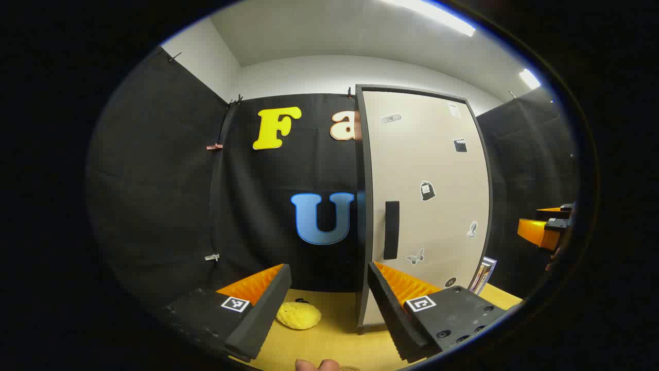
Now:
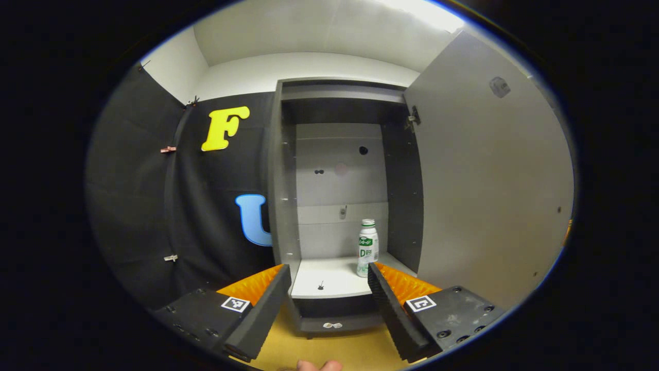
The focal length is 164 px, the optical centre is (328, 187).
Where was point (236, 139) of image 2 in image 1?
[290, 138]
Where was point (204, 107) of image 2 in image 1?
[250, 106]
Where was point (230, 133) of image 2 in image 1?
[284, 132]
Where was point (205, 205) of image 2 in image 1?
[256, 203]
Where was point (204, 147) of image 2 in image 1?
[255, 146]
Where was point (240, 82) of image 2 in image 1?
[284, 85]
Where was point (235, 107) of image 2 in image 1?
[286, 107]
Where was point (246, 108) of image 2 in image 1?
[297, 108]
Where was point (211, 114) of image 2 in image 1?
[260, 113]
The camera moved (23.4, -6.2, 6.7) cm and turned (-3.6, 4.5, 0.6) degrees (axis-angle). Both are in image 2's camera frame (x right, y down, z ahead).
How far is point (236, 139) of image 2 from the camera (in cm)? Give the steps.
Same point in image 1: (290, 138)
Lens distortion: too large to triangulate
Depth by eye ~ 80.0 cm
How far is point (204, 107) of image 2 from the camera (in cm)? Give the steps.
Same point in image 1: (250, 106)
Lens distortion: too large to triangulate
Depth by eye ~ 77.7 cm
